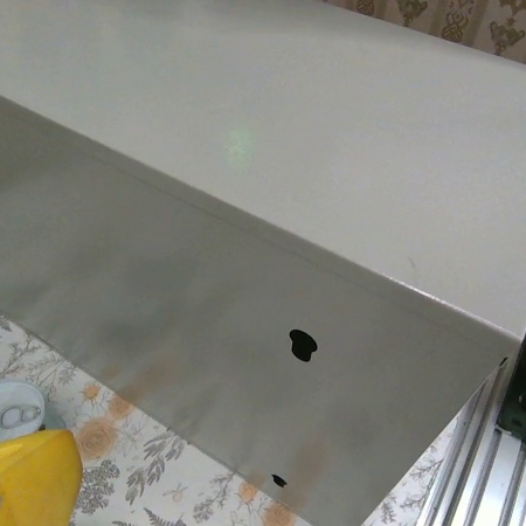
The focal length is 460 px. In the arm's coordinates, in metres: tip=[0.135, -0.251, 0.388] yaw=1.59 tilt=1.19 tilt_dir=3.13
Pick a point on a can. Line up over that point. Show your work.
Can: pixel (8, 409)
Where the gripper would land: (297, 486)
Offset right in the image ~ -0.240 m
Offset up in the image ~ 0.150 m
Image right, in the arm's axes = (cos(yaw), sin(yaw)) = (cos(1.59), sin(1.59)) = (-0.019, 1.000)
Image up, in the arm's axes = (-sin(yaw), cos(yaw)) = (-1.000, -0.019)
Move = offset right * image right + offset up * image up = -0.240 * (-0.019, 1.000) + 0.150 * (-1.000, -0.019) = (-0.145, -0.243) m
Goal = tip + move = (0.135, -0.251) + (-0.145, -0.243) = (-0.010, -0.494) m
Length of the move = sqrt((-0.145)**2 + (-0.243)**2) = 0.283 m
Lined up already (within 0.02 m)? 0.283 >= 0.02, so no
